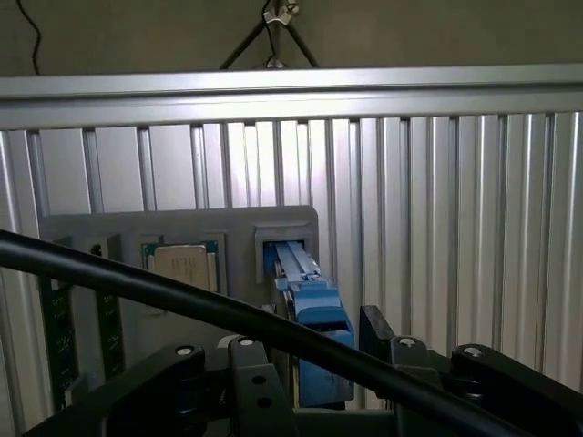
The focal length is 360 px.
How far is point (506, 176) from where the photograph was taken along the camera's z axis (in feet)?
0.953

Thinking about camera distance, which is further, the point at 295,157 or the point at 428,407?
the point at 295,157

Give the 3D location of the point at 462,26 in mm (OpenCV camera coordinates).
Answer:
(552, -632, 1143)

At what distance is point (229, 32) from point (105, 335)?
1045 millimetres

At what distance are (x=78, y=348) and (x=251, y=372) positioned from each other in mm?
245

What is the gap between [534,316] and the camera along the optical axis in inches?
12.02

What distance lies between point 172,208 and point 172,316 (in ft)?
0.264

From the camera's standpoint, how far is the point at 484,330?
30.3cm

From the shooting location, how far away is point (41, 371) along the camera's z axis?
28.0 centimetres

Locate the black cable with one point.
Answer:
[182, 296]

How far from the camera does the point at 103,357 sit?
0.255 metres

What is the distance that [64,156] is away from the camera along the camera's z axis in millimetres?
261

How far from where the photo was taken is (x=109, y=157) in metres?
0.264

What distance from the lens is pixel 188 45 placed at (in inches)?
41.92

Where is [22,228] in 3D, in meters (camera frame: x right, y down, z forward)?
(-0.201, 0.005, 0.265)

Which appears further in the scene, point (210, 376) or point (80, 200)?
point (80, 200)

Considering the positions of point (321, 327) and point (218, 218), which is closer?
point (321, 327)

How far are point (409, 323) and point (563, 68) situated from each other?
0.241 metres
